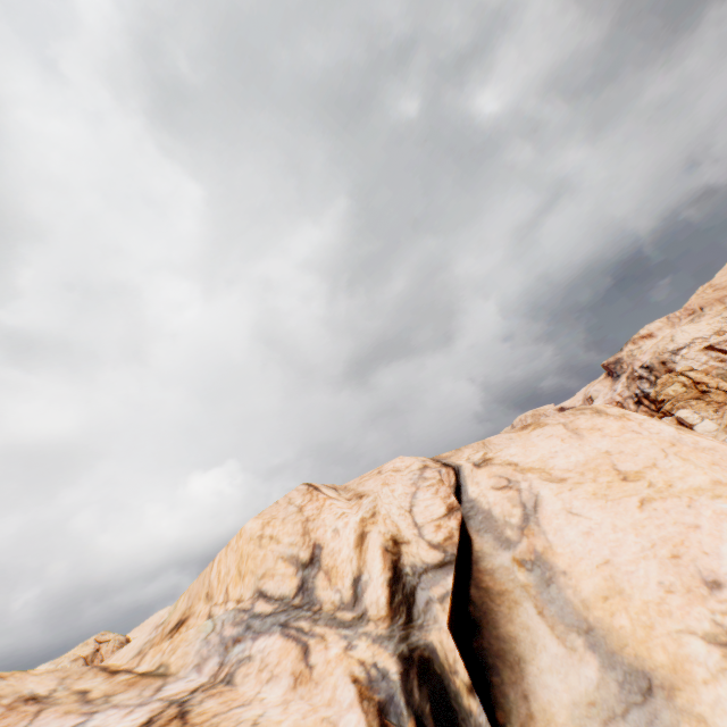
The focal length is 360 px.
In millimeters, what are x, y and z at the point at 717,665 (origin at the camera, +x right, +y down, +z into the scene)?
(5164, 4401, 5305)

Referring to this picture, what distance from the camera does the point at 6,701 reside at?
14.3 ft

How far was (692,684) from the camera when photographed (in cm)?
523

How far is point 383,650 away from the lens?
5051 millimetres

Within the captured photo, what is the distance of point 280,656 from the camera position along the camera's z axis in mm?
5164

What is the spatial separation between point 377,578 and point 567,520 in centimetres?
458

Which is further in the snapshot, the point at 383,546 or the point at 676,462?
the point at 676,462

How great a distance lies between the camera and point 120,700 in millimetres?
4551

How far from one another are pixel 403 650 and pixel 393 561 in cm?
131

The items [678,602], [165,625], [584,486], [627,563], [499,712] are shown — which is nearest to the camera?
[499,712]

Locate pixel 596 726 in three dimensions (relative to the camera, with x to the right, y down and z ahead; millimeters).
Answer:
(3321, 5164, 5172)

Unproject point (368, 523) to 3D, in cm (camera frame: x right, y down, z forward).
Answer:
(10, 302, 689)

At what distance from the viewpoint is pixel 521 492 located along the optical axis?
887 cm

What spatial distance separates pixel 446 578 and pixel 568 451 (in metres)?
5.78

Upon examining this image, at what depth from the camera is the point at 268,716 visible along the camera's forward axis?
4199mm

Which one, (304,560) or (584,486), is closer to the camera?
(304,560)

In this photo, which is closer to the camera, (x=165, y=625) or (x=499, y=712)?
(x=499, y=712)

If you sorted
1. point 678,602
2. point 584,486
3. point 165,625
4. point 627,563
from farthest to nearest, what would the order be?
point 584,486 → point 165,625 → point 627,563 → point 678,602

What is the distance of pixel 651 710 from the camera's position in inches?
202

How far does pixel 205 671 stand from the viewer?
5168mm

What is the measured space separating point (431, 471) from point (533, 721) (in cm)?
463

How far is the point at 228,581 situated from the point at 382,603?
3266 mm

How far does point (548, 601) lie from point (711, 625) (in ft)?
7.55
